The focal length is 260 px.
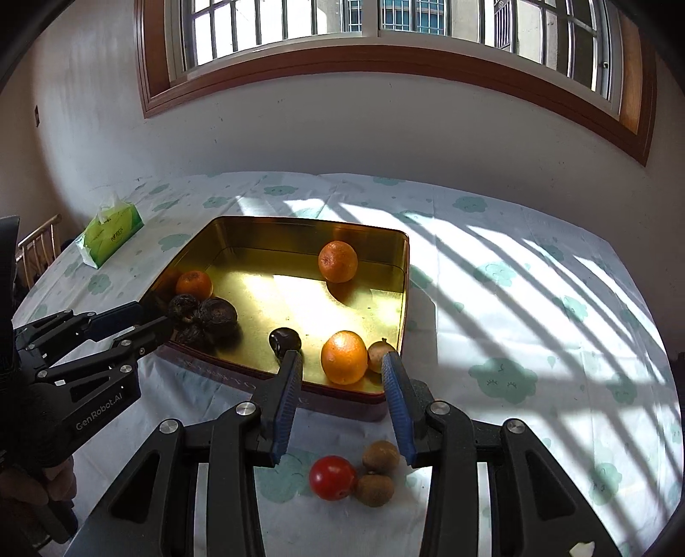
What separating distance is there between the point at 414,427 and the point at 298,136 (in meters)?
0.670

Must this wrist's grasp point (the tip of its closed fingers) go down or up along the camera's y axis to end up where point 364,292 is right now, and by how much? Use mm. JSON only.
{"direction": "up", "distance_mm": 35}

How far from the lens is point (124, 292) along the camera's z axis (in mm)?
279

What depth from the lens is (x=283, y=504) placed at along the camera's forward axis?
13.2cm

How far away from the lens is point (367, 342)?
0.743ft

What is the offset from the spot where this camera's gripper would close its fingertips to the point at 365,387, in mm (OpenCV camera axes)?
(18, 36, 61)

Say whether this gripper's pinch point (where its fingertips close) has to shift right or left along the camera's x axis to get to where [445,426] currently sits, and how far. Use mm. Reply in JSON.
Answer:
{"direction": "right", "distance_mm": 30}

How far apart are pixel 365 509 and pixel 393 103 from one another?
0.649 metres

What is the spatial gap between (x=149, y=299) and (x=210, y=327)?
0.077 meters

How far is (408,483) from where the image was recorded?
0.141 meters

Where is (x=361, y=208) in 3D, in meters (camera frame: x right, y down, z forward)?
(0.033, -0.127, 0.395)

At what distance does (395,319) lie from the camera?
0.242m

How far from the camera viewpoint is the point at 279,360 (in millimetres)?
214

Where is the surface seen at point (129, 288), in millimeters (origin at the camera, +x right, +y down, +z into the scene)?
(-295, -3, 283)

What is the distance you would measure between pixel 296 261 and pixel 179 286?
137 mm

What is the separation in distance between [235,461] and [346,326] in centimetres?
18.8

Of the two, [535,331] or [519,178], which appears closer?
[535,331]

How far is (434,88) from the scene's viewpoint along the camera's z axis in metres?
0.409

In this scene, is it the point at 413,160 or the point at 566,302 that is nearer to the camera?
the point at 566,302

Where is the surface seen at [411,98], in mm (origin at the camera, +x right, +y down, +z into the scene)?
(151, -411, 441)

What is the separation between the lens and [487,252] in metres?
0.315

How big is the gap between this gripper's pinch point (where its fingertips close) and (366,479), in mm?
81

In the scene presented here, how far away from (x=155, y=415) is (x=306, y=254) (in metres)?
0.241

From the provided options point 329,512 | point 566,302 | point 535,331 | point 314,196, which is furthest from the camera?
point 314,196

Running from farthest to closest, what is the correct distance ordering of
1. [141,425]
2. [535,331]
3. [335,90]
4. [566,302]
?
[335,90]
[566,302]
[535,331]
[141,425]

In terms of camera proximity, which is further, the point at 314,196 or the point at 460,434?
the point at 314,196

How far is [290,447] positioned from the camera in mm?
163
